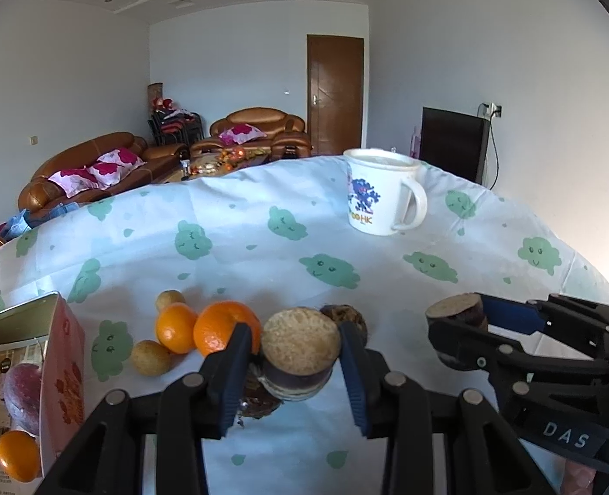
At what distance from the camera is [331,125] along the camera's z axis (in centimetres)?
396.7

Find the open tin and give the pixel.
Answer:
(10, 382)

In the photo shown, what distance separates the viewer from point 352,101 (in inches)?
148.86

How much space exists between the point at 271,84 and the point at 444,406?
436.6 cm

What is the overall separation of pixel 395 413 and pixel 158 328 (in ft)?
0.538

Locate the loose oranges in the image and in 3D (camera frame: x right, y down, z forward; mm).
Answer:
[201, 330], at (-65, 52, 153)

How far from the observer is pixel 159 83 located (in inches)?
129.87

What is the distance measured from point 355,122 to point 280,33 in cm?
191.5

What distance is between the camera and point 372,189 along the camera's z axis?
30.3 centimetres

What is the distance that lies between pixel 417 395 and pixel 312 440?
92 mm

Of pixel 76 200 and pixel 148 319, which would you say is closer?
pixel 148 319

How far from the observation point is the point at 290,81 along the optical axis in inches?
139.91

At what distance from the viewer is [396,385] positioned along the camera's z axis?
73mm

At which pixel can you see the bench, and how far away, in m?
(258, 242), 0.313 m

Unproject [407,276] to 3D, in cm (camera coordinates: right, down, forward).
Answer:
(10.6, 2.9, 26.0)

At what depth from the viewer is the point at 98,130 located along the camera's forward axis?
2.325 m

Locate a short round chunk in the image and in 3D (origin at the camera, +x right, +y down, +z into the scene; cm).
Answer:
(300,351), at (-0.1, 4.3, 10.4)

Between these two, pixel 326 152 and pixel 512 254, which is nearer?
pixel 512 254

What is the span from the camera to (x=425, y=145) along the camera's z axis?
1720mm

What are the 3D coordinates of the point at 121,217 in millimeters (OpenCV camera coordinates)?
(-234, -42, 283)

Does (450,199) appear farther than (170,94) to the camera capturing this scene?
No
